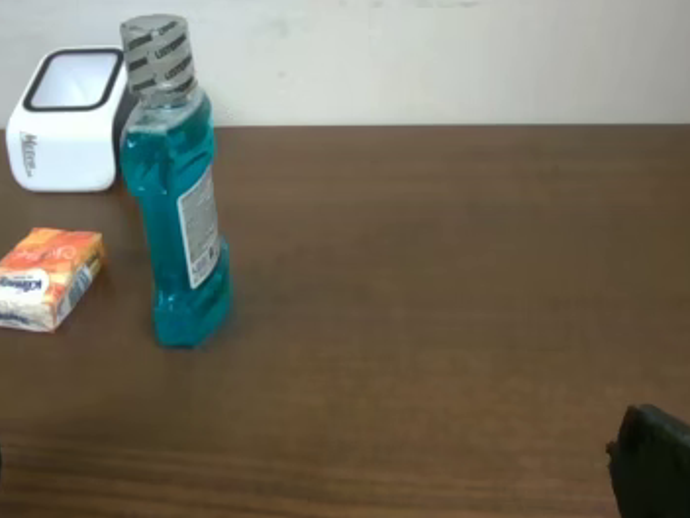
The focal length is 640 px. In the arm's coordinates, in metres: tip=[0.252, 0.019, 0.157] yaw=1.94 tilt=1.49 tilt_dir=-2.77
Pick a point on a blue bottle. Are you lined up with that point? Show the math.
Blue bottle: at (171, 142)
Going straight down, the gripper lands: below the image
Gap right in the image: about -0.065 m
Gap up in the image: about 0.206 m
Image right, in the arm's axes = (cos(yaw), sin(yaw)) = (cos(1.94), sin(1.94)) = (-0.361, 0.933)
Image up, in the arm's axes = (-sin(yaw), cos(yaw)) = (-0.933, -0.361)
Move = gap right * image right + gap up * image up = -0.065 * (-0.361, 0.933) + 0.206 * (-0.933, -0.361) = (-0.169, -0.135) m
Goal = tip + move = (0.252, 0.019) + (-0.169, -0.135) = (0.083, -0.116) m
Length of the move = sqrt((-0.169)^2 + (-0.135)^2) = 0.216 m
Lined up (within 0.02 m)? 0.216 >= 0.02, so no
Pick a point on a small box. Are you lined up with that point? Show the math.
Small box: at (26, 293)
Going straight down, the gripper lands: below the image
Gap right in the image: about -0.173 m
Gap up in the image: about 0.234 m
Image right, in the arm's axes = (cos(yaw), sin(yaw)) = (cos(1.94), sin(1.94)) = (-0.361, 0.933)
Image up, in the arm's axes = (-sin(yaw), cos(yaw)) = (-0.933, -0.361)
Move = gap right * image right + gap up * image up = -0.173 * (-0.361, 0.933) + 0.234 * (-0.933, -0.361) = (-0.156, -0.246) m
Goal = tip + move = (0.252, 0.019) + (-0.156, -0.246) = (0.096, -0.227) m
Length of the move = sqrt((-0.156)^2 + (-0.246)^2) = 0.291 m
Lined up (within 0.02 m)? 0.291 >= 0.02, so no
